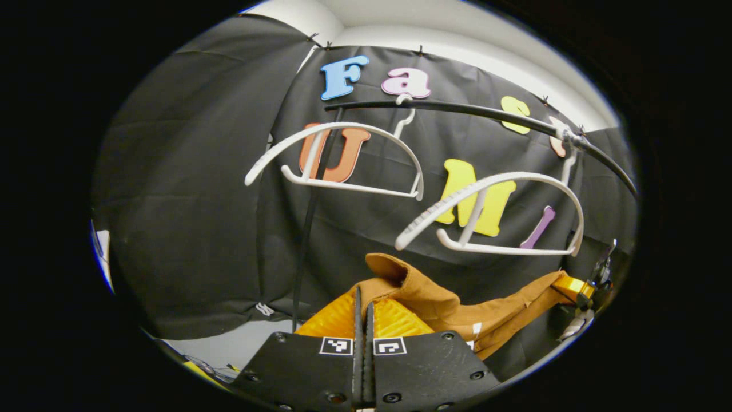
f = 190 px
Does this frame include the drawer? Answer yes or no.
no
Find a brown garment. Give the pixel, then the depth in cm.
x=451, y=312, 14 cm
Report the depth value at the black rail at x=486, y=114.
~16 cm
